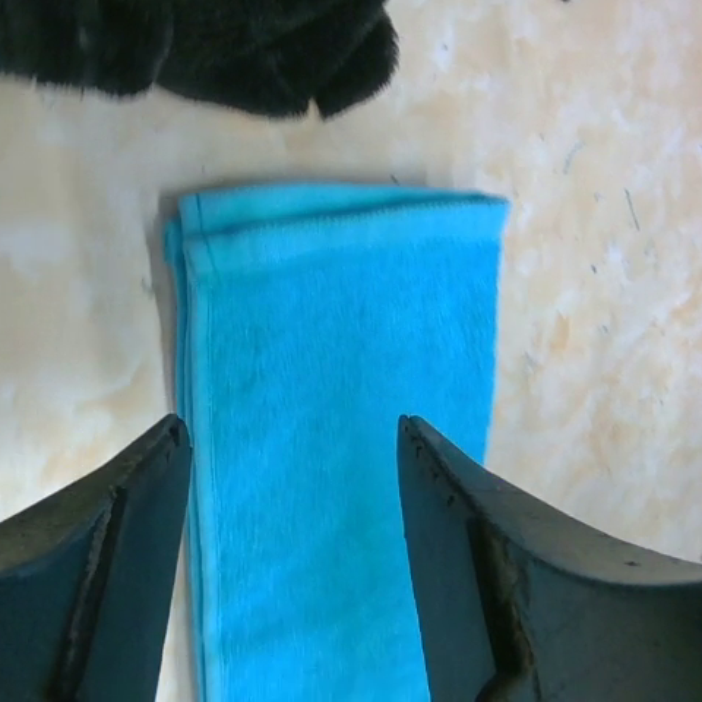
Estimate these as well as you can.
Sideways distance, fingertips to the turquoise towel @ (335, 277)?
1.5 centimeters right
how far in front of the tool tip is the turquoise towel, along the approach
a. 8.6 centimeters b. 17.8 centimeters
a
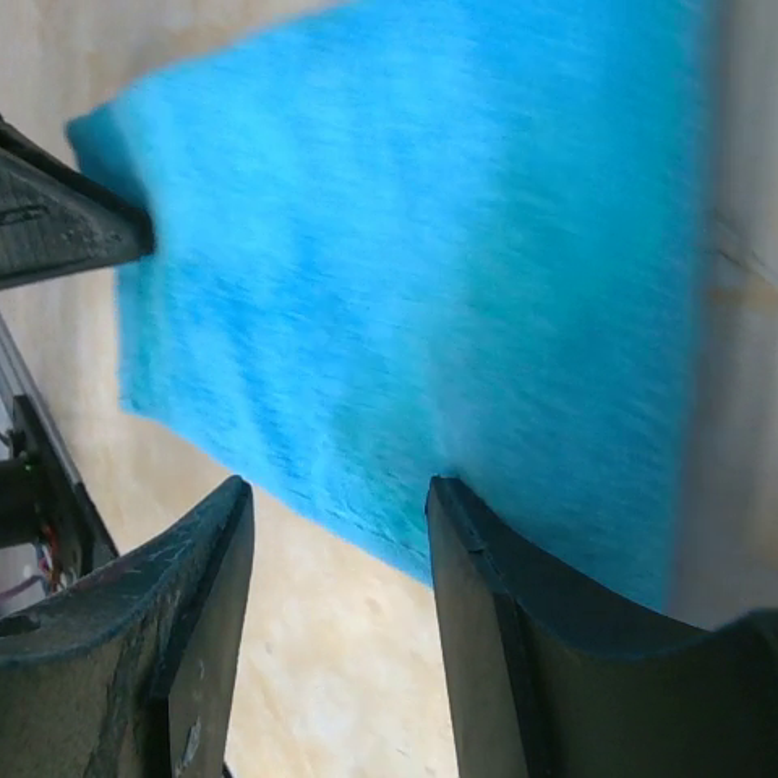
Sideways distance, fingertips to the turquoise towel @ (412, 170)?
1.4 centimeters right
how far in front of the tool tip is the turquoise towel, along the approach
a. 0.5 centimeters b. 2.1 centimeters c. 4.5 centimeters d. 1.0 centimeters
c
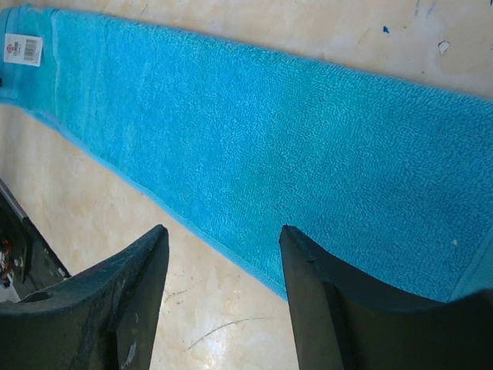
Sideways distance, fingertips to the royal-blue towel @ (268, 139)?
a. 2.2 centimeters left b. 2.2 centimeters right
b
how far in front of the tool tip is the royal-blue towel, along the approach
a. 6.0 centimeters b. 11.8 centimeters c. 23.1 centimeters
a
